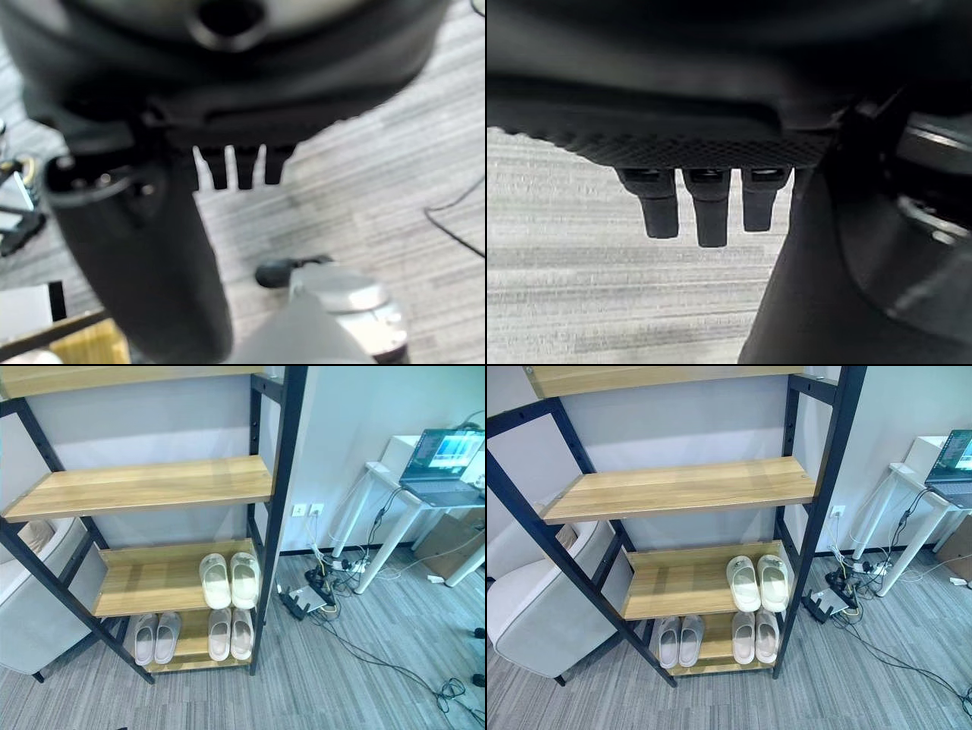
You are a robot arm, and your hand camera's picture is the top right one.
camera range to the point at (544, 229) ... 57.0cm
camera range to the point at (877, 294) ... 5.9cm
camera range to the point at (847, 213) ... 6.2cm
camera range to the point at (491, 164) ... 58.9cm
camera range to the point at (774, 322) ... 7.6cm
